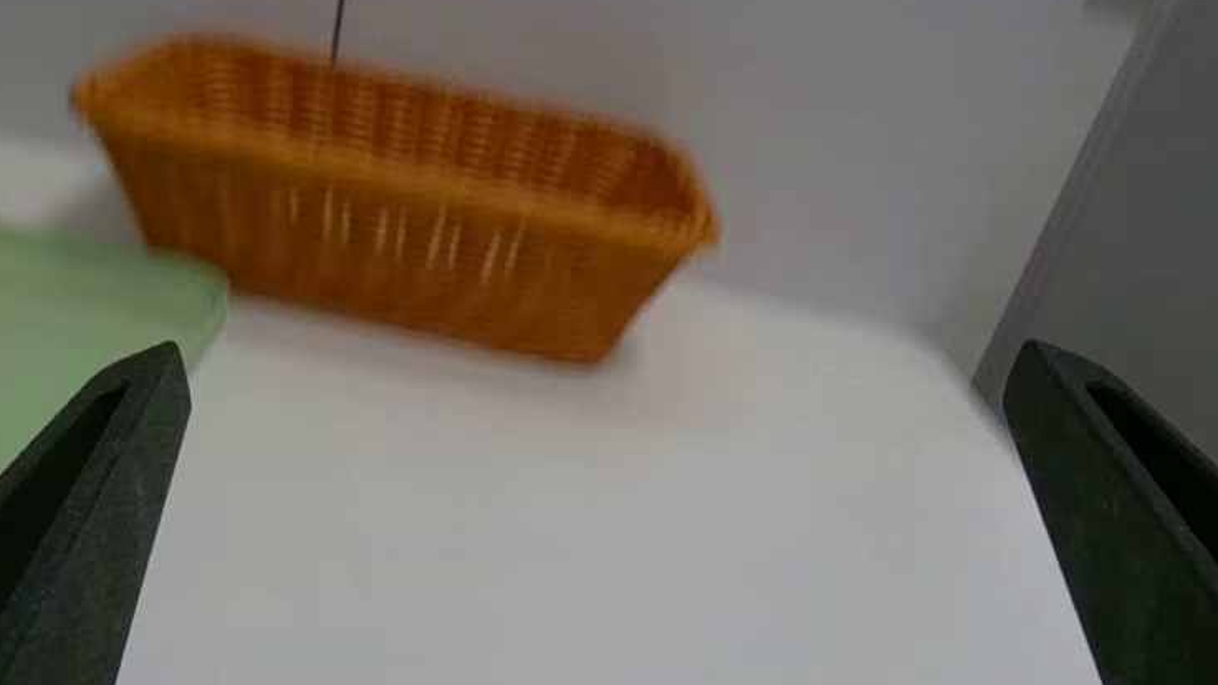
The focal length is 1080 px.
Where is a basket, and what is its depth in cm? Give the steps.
Position in the image: (406, 202)
Edges: (94, 130), (676, 263)
Size in the image = √((676 - 94)² + (263 - 130)²) = 597 px
True size ≈ 24.9 cm
Distance from the camera = focal length × true size / size in the image = 1080 × 24.9 / 597 = 45.0 cm
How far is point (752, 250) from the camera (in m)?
0.662
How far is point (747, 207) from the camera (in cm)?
64.9
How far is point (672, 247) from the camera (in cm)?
45.2
